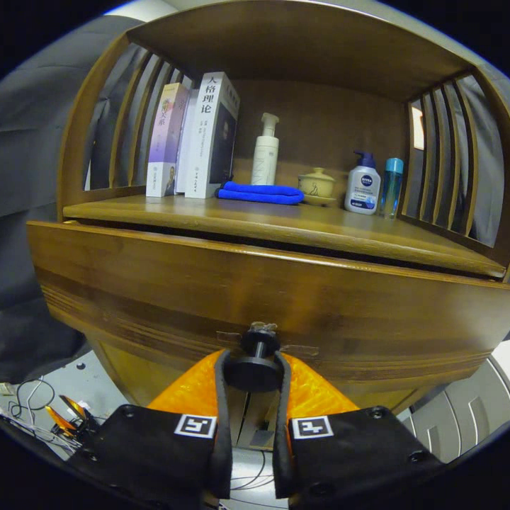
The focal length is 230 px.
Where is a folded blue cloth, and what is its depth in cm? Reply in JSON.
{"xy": [260, 193], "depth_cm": 35.1}
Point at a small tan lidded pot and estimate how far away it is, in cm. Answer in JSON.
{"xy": [317, 185], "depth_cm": 39.3}
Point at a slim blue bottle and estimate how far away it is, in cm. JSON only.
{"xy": [392, 185], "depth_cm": 37.5}
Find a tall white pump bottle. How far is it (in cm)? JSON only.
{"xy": [265, 152], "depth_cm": 37.1}
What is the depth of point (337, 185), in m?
0.47
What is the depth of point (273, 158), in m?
0.38
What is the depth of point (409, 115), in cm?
34.4
